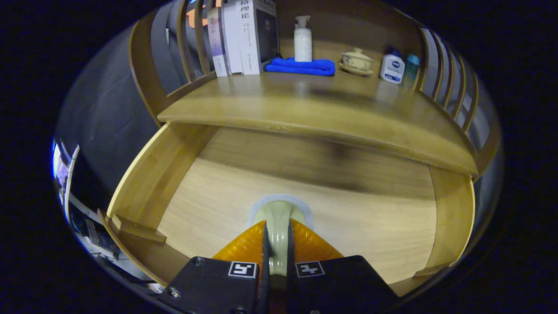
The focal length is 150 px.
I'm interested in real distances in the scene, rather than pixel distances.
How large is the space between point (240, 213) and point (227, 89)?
213 millimetres

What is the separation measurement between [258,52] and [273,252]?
349 mm

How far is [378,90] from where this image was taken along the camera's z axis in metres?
0.200

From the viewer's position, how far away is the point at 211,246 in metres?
0.163

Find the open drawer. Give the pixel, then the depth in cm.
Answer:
[162,169], 19.2 cm

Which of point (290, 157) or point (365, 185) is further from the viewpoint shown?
point (290, 157)

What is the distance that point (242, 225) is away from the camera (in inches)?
7.42

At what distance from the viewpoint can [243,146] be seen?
0.293 m

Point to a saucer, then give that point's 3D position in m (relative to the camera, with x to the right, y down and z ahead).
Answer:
[356,71], at (0.179, -0.231, 0.263)

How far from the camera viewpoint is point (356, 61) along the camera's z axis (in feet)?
0.793

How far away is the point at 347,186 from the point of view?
0.733 feet

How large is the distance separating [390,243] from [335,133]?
0.219 m

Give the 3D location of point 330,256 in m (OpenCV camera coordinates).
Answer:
(0.032, 0.072, 0.071)

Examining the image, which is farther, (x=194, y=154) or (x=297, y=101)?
(x=194, y=154)

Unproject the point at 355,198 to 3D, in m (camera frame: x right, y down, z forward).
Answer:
(0.119, 0.073, 0.207)

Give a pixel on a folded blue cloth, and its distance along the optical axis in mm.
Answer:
(301, 66), 243 mm

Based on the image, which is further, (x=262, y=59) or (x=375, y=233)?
(x=262, y=59)

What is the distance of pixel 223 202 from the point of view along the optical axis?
215 mm

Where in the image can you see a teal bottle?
[411,70]

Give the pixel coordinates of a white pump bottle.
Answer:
[303,39]

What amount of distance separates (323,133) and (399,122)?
104mm

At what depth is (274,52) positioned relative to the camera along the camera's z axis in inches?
11.76

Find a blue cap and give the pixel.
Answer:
(394,53)
